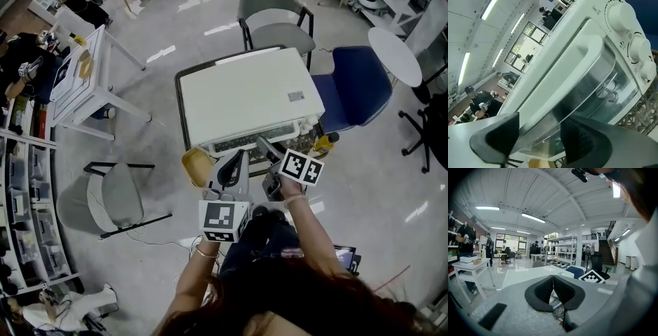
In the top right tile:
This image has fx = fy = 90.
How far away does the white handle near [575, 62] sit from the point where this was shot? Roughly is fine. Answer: Around 10 centimetres
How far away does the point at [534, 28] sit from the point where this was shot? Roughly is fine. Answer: Around 390 centimetres
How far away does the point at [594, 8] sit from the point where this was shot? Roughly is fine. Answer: Around 8 centimetres
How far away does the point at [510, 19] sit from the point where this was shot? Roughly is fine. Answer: Around 307 centimetres
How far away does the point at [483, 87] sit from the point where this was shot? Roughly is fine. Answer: Around 355 centimetres
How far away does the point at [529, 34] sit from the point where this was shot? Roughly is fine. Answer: Around 395 centimetres
